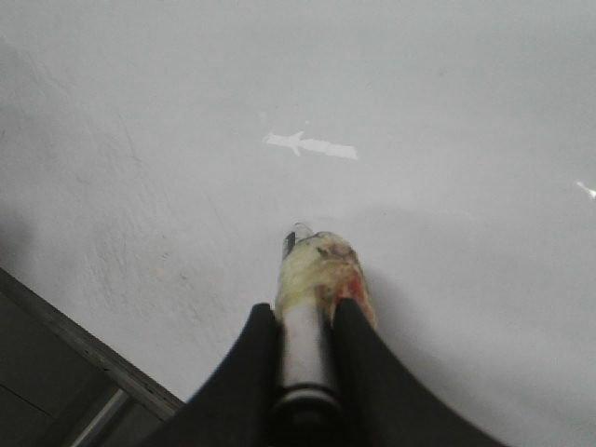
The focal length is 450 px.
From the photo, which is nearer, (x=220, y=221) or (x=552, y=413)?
(x=552, y=413)

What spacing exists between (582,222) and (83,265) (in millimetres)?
317

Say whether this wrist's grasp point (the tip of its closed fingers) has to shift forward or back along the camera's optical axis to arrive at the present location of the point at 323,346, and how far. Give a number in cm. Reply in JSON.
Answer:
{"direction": "back", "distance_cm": 2.0}

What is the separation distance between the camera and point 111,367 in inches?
12.76

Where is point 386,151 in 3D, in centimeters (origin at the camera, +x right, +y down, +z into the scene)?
(3.5, -2.5, 18.5)

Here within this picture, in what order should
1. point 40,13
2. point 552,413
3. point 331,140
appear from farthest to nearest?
point 40,13
point 331,140
point 552,413

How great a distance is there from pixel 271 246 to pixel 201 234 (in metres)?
0.05

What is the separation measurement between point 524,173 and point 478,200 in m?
0.02

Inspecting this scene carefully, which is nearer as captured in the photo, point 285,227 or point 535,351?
point 535,351

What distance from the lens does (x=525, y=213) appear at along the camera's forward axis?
157mm

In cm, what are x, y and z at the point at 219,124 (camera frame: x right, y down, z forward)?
(-4.3, -4.7, 24.0)

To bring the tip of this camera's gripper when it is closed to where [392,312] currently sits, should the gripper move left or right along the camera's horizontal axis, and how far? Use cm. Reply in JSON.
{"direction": "right", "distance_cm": 3.7}

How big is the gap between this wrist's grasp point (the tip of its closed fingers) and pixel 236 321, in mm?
138

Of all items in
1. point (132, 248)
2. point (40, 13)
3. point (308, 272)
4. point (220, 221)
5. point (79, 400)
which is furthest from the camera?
point (79, 400)

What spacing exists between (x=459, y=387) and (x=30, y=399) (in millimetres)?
1306

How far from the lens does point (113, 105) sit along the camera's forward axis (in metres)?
0.29

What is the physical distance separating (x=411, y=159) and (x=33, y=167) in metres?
0.32

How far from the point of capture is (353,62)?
0.623 feet

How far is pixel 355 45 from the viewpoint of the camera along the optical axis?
18.9 cm

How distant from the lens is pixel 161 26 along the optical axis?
0.26 meters

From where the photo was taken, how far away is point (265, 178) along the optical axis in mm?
224

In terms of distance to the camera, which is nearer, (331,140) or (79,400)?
(331,140)

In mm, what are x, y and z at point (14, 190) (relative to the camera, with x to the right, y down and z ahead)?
(-245, -20, 392)

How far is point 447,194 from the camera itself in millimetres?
172

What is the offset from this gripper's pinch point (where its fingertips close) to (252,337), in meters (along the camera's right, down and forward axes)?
(-0.011, -0.006, -0.024)

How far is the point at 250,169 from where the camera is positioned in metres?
0.23

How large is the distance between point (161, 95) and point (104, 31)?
7.0 centimetres
